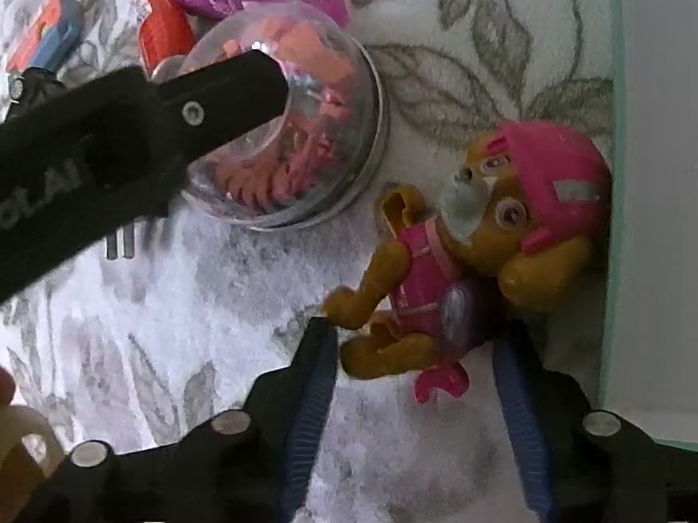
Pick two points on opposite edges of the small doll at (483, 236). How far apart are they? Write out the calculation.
Physical span ≈ 8.1 cm
Edge pixels: (345, 371), (586, 137)
Span in pixels = √((586 - 345)² + (371 - 137)²) = 336 px
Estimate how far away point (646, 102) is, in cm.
12.3
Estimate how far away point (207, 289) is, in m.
0.170
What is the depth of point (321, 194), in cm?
14.0
